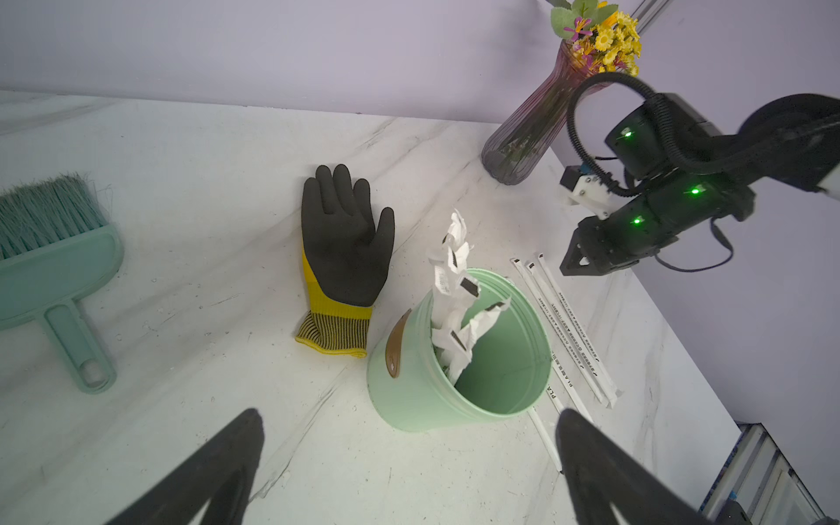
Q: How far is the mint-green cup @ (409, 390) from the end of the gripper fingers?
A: approx. 0.142 m
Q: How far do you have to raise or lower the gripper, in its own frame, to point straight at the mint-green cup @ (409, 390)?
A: down 0.101 m
